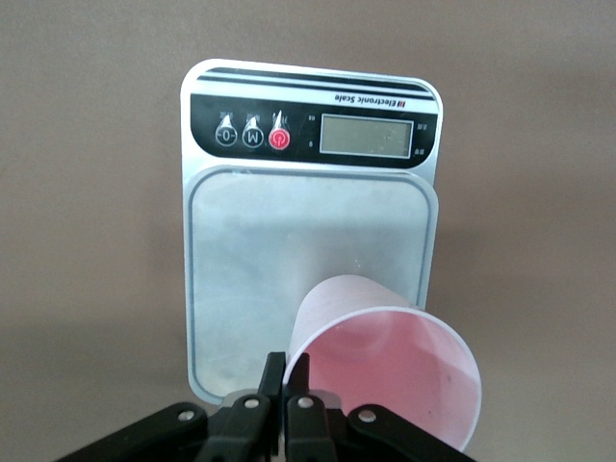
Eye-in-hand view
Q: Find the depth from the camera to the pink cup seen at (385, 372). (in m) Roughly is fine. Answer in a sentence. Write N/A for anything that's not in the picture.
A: It's roughly 0.21 meters from the lens.
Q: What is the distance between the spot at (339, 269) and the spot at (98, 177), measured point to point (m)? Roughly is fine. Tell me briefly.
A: Best guess: 0.15 meters.
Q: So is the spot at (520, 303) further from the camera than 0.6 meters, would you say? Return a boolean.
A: False
